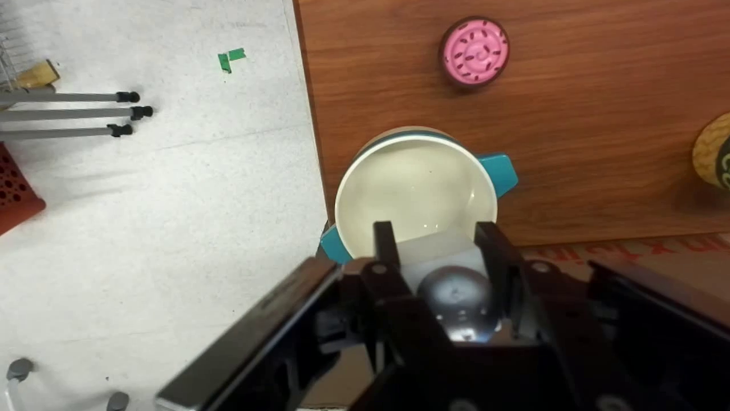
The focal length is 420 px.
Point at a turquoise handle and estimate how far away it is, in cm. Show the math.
Position in the image: (495, 161)
Endpoints: (491, 153), (509, 190)
Size in the image = sqrt((509 - 491)^2 + (190 - 153)^2) = 41 px
Physical size ≈ 3.0 cm
Depth = focal length * physical size / size in the image = 420 * 3.0 / 41 = 30.7 cm
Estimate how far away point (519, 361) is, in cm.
9.2
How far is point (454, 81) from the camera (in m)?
0.311
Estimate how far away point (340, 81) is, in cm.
34.8
